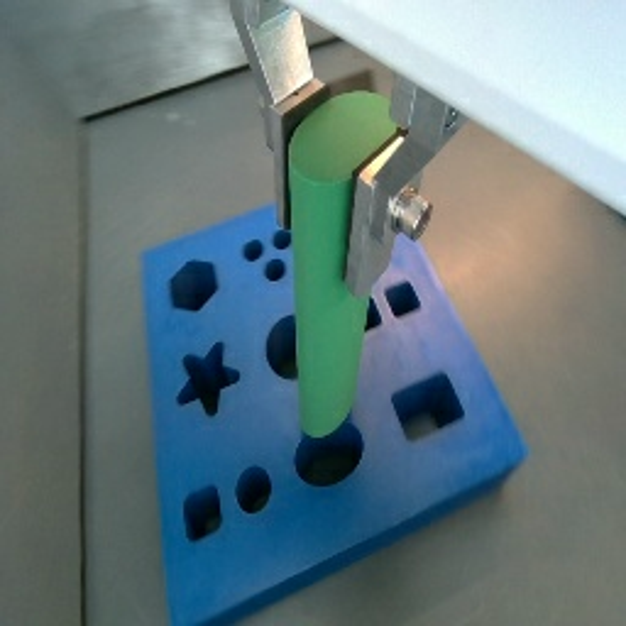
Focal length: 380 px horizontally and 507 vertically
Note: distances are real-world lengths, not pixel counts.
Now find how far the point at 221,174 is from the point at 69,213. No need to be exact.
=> I'd say 169 mm.
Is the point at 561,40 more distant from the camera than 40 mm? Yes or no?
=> Yes
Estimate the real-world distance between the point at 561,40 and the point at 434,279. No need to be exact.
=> Best guess: 248 mm.
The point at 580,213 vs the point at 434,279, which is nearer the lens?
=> The closer one is the point at 434,279.
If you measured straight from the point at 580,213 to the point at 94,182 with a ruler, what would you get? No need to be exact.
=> I get 549 mm.
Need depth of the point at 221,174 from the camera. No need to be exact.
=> The depth is 453 mm.
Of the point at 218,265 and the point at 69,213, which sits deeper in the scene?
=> I think the point at 69,213.
